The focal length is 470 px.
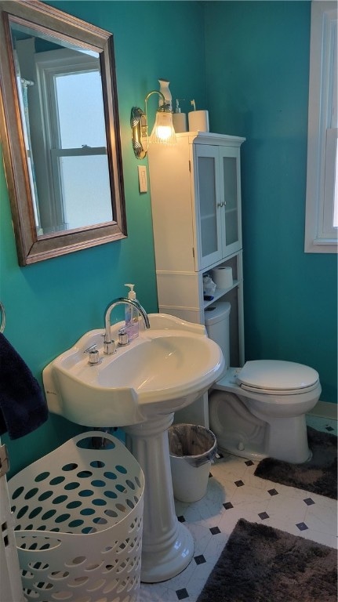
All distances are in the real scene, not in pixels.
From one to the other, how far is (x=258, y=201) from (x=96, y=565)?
198 cm

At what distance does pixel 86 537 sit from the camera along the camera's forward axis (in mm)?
1212

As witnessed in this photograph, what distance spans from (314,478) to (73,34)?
2.04m

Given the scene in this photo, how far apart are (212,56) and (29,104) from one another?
5.02ft

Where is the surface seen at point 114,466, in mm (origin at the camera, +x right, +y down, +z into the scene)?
(-188, 567, 1597)

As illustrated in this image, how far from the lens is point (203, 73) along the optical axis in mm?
2570

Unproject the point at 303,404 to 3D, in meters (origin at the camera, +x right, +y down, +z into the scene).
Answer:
(0.62, 0.48, 2.16)

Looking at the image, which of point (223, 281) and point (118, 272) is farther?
point (223, 281)

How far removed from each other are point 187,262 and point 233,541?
115 cm

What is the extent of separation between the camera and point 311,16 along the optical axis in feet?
7.49

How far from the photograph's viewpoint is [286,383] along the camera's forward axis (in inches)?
86.4

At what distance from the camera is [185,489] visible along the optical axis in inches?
79.4

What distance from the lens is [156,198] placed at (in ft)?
6.81

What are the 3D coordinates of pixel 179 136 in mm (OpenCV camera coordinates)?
(46, -686, 1950)

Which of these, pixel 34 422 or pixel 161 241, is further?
pixel 161 241

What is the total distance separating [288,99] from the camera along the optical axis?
2436mm

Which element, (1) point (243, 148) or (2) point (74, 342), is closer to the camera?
(2) point (74, 342)

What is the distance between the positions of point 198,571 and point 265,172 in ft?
6.44

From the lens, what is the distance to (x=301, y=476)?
2.15m

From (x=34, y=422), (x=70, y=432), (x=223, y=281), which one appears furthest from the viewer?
(x=223, y=281)

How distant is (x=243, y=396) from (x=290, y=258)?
85cm

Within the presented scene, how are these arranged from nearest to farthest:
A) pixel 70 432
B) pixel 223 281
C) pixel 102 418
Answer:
1. pixel 102 418
2. pixel 70 432
3. pixel 223 281

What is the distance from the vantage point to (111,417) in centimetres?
143
